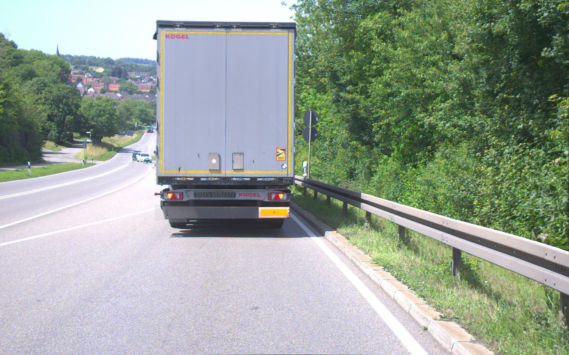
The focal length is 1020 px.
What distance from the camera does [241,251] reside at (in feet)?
52.7

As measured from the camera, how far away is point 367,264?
13.7 m

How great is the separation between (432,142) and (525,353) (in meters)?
21.9

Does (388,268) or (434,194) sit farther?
(434,194)

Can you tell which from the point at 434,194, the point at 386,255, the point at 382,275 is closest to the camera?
the point at 382,275

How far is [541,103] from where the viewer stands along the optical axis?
17.1m

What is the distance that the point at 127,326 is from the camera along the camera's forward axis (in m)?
9.02

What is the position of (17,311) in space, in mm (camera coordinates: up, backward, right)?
(-1315, -9760, -2554)

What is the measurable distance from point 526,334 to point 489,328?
0.53 m

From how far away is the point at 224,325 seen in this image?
9.11 metres

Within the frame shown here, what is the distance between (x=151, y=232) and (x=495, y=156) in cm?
681

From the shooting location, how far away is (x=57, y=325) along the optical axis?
29.2ft

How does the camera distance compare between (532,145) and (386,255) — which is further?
(532,145)

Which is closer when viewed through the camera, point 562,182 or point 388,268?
point 388,268

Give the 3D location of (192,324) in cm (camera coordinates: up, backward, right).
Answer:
(-135, -912, -81)

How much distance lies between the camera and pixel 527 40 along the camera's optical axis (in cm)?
1568

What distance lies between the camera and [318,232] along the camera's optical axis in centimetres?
2015

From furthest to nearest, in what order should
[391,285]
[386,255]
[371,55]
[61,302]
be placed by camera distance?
[371,55]
[386,255]
[391,285]
[61,302]

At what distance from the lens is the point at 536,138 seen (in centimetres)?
1781

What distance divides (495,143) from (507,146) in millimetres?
698

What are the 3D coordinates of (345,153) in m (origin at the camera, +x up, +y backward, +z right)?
(0.90, -46.13, 2.85)

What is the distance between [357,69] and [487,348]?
3082 centimetres

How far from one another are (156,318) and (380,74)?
2426 centimetres
